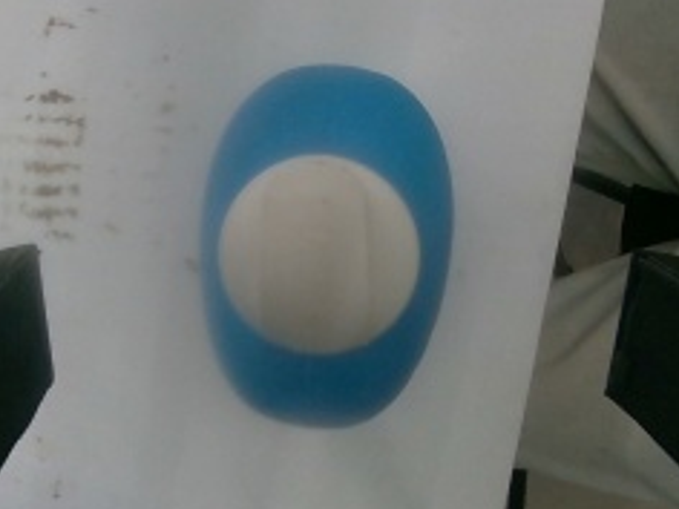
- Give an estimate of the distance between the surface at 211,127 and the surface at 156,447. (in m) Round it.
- 0.16m
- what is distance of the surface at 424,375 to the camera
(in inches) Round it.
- 12in
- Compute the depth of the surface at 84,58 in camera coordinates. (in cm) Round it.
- 27cm
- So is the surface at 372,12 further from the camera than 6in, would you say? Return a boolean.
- true
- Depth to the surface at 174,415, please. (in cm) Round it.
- 30cm
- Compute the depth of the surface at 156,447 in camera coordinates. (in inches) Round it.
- 12in
